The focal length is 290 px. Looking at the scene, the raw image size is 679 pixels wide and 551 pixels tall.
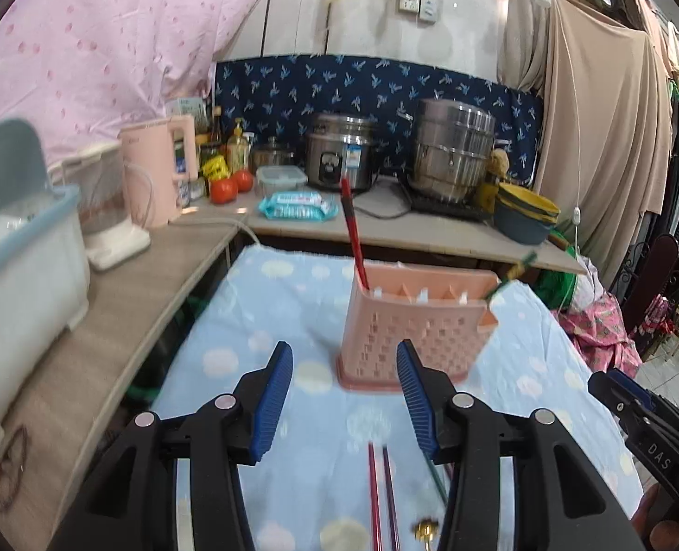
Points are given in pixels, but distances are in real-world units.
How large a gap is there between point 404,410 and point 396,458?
2.60 inches

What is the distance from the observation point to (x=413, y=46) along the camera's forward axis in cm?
91.5

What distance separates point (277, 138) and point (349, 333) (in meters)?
1.08

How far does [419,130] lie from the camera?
2.569 feet

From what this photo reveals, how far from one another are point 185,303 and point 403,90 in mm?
1068

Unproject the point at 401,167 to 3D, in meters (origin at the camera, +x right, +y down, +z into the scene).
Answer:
(0.271, -0.474, 1.167)

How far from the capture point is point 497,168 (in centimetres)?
86.8

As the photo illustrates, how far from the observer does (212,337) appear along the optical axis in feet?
1.20

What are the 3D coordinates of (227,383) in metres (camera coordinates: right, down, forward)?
(-0.135, 0.131, 0.309)

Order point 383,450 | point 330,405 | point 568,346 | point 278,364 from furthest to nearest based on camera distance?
point 568,346
point 330,405
point 383,450
point 278,364

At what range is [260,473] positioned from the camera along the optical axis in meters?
0.23

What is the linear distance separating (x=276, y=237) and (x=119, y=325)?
0.45m

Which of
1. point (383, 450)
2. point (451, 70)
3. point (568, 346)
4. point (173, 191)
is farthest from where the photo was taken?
point (451, 70)

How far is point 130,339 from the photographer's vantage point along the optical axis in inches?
11.25

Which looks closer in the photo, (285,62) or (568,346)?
(568,346)

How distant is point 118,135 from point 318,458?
710 mm

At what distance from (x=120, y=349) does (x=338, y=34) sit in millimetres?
1324

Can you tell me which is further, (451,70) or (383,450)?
(451,70)

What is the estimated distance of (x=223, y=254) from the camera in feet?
1.98

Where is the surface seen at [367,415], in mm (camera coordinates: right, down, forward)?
(32, 163, 301)

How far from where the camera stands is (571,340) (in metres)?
0.75

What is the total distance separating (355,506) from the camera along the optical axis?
208 millimetres

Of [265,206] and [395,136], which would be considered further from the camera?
[395,136]
